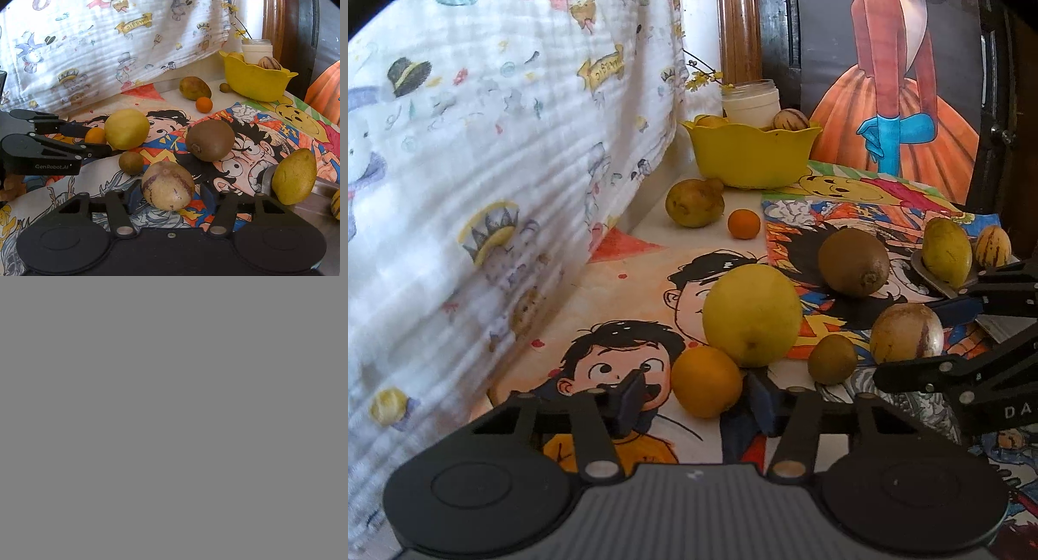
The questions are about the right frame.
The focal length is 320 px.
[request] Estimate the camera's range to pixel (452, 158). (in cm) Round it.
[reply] It's about 8 cm away.
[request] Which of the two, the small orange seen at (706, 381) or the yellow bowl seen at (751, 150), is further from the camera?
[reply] Looks like the yellow bowl.
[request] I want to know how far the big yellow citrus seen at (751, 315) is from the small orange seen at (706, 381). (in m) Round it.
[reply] I get 0.04 m.
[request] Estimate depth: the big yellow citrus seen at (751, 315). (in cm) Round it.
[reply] That's 15 cm.
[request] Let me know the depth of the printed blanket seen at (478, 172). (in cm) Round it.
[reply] 9 cm or so.
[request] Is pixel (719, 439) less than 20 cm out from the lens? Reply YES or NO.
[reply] YES
